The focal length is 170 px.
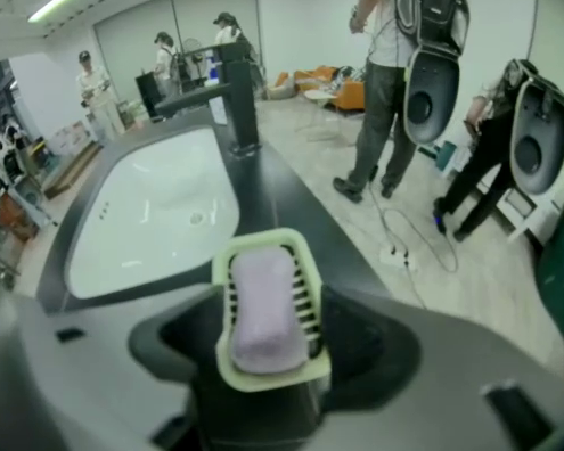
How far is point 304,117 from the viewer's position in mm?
2338

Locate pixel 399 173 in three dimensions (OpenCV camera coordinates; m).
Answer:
(0.865, -0.356, 1.090)

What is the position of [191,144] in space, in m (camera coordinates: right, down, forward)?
(-0.252, -0.225, 0.405)

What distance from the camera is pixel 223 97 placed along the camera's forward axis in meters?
0.209

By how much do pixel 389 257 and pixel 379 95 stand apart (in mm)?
932

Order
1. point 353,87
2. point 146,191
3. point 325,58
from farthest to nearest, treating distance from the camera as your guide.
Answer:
point 325,58, point 353,87, point 146,191

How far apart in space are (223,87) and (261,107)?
10.982ft

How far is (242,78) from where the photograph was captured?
19.2cm

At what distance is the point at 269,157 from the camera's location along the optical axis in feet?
0.884

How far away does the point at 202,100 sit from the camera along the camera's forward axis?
0.185 m

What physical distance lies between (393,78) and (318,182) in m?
0.945

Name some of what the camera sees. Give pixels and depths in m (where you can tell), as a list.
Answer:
- black tap [238,105]: 0.220 m
- soap dish [262,242]

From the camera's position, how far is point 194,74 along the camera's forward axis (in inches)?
98.39

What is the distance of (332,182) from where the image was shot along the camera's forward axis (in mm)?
1418

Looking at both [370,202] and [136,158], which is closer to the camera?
[136,158]

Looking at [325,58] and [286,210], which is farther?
[325,58]

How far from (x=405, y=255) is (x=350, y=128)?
1.874 m

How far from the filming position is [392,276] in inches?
35.69
